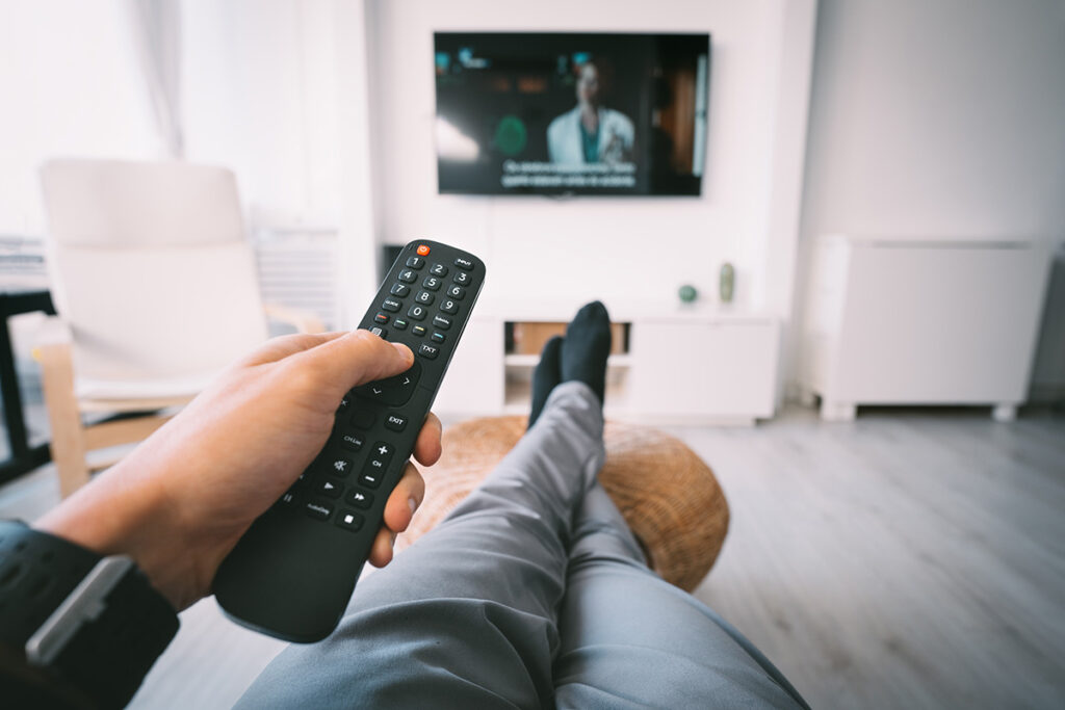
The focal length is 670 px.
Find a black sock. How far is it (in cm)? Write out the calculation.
Pixel: (588, 348)
Edge pixels: (592, 301), (600, 400)
Size in the image = sqrt((600 - 592)**2 + (400 - 301)**2) = 99 px
Actual size ~ 22.2 cm
Depth = focal length * actual size / size in the image = 670 * 22.2 / 99 = 150.2 cm
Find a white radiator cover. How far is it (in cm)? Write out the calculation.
Pixel: (923, 320)
Edge pixels: (803, 331), (1039, 310)
Size in the image = sqrt((1039 - 803)**2 + (331 - 310)**2) = 237 px
Actual size ~ 81.5 cm
Depth = focal length * actual size / size in the image = 670 * 81.5 / 237 = 230.4 cm
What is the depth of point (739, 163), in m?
2.53
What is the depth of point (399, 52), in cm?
245.6
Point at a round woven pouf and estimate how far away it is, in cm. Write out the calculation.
Pixel: (626, 474)
Edge pixels: (422, 468), (725, 516)
Size in the image = sqrt((725 - 422)**2 + (516 - 468)**2) = 307 px
Actual size ~ 54.6 cm
Depth = focal length * actual size / size in the image = 670 * 54.6 / 307 = 119.2 cm
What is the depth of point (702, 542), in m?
1.16
